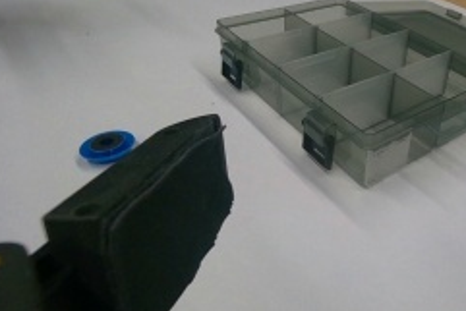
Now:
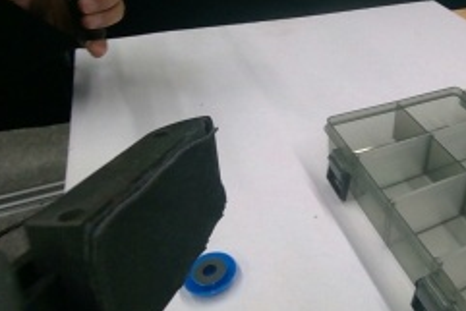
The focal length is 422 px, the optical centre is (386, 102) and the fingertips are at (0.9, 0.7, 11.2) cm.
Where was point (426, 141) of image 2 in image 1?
[312, 32]
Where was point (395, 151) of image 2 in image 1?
[284, 39]
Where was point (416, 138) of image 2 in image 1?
[302, 28]
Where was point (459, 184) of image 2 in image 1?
[341, 58]
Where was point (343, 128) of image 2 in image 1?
[234, 29]
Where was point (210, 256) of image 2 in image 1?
[106, 132]
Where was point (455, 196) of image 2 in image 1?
[340, 70]
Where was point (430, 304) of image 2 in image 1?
[314, 132]
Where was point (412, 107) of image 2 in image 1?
[302, 13]
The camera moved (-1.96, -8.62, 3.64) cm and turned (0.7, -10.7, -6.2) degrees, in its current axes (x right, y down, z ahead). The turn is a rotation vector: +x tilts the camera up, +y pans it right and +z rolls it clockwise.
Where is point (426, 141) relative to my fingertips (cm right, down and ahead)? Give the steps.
Same point in image 1: (312, 32)
Lens distortion: small
With the camera's turn undone = (312, 32) rotated by (-0.7, 10.7, 6.2) degrees = (399, 35)
Disparity in y = 35 − 141 = -106 px
Pixels from centre = 35 − 102 = -67 px
Depth = (focal length × move down − pixels from centre × move ahead) ÷ disparity = (422 × (-8.62) − (-67) × 3.64) ÷ (-106) = (-3637.64 − (-243.88)) ÷ (-106) = -3393.76 ÷ (-106) = 32.0 cm
Right of the camera = (x − centre x) × depth ÷ focal length = (426 − 386) × 32.0 ÷ 422 = 3.0 cm
Down from the camera = (y − centre y) × depth ÷ focal length = (141 − 102) × 32.0 ÷ 422 = 3.0 cm
Offset = (right, down, depth) − fingertips = (3.0, 3.0, 32.0) − (0.9, 0.7, 11.2) = (2.1, 2.3, 20.8) cm
Is that point where the fingertips would close? no
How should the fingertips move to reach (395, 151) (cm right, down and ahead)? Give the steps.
Same point in image 1: (284, 39)
Lens distortion: small
With the camera's turn undone = (284, 39) rotated by (-0.7, 10.7, 6.2) degrees = (372, 40)
Disparity in y = 40 − 151 = -111 px
Pixels from centre = 40 − 102 = -62 px
Depth = (focal length × move down − pixels from centre × move ahead) ÷ disparity = (422 × (-8.62) − (-62) × 3.64) ÷ (-111) = (-3637.64 − (-225.68)) ÷ (-111) = -3411.96 ÷ (-111) = 30.7 cm
Right of the camera = (x − centre x) × depth ÷ focal length = (395 − 386) × 30.7 ÷ 422 = 0.7 cm
Down from the camera = (y − centre y) × depth ÷ focal length = (151 − 102) × 30.7 ÷ 422 = 3.6 cm
Offset = (right, down, depth) − fingertips = (0.7, 3.6, 30.7) − (0.9, 0.7, 11.2) = (-0.2, 2.9, 19.5) cm
Is that point where the fingertips would close? no
